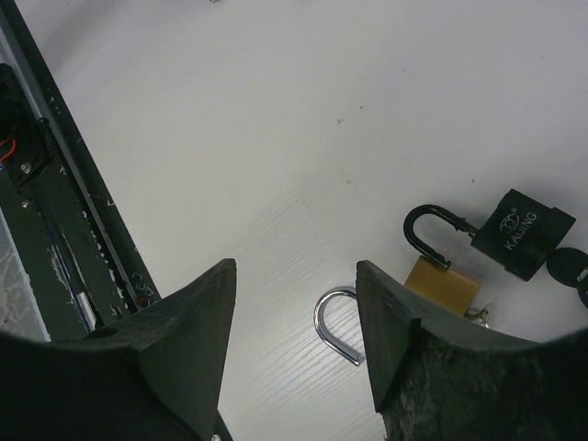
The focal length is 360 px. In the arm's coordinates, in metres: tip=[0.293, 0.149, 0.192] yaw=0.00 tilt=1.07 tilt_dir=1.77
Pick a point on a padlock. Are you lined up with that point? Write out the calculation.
Padlock: at (524, 230)
Going straight down, the gripper lands at: (367, 276)
Gap right in the image ≈ 0.120 m
Gap up in the image ≈ 0.032 m
Image right, in the arm's axes = (cos(yaw), sin(yaw)) = (cos(0.00), sin(0.00)) = (1.000, 0.000)
Image up, in the arm's axes = (-sin(yaw), cos(yaw)) = (0.000, 1.000)
Move = gap right × image right + gap up × image up = 0.120 × (1.000, 0.000) + 0.032 × (0.000, 1.000) = (0.120, 0.032) m
Target = tip + move = (0.293, 0.149) + (0.120, 0.032) = (0.413, 0.181) m
Distance to move = √(0.120² + 0.032²) = 0.124 m
Lined up (within 0.02 m)? 0.124 ≥ 0.02, so no
